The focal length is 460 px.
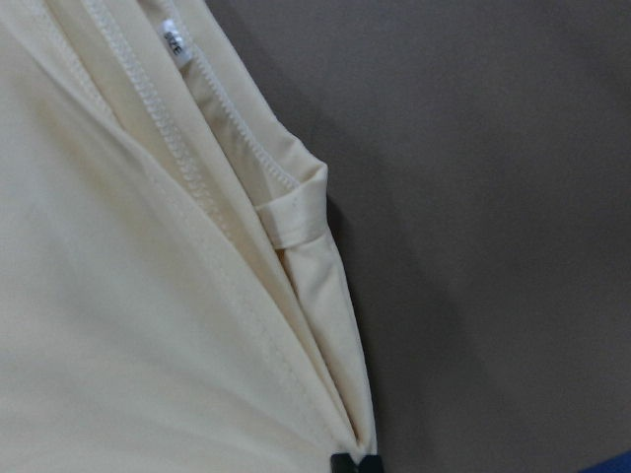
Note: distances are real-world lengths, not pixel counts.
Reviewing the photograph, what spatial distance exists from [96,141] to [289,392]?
119mm

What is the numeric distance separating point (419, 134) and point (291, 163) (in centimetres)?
4.9

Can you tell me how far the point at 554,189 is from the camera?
0.533ft

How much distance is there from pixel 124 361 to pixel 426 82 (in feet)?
0.513

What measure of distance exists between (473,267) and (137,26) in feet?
0.520

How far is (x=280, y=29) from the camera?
0.590 feet

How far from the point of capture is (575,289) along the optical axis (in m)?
0.163

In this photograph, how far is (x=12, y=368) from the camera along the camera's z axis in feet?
0.612

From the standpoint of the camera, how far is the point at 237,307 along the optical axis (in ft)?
0.535

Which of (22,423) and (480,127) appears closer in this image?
(480,127)

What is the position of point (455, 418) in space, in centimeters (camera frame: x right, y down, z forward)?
(5.3, 7.0, 17.5)

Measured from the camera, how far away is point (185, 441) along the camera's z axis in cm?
17.2

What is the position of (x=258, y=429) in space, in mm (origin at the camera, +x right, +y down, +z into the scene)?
(-21, 69, 162)

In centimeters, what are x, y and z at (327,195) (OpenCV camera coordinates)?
(0.4, -1.6, 18.0)

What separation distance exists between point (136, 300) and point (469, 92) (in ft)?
0.481

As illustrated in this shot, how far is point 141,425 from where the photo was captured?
0.580 feet

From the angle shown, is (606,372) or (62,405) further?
(62,405)

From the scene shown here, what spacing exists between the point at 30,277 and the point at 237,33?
13.0 cm

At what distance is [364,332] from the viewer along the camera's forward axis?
18.0 cm

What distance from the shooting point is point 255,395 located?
6.32 inches
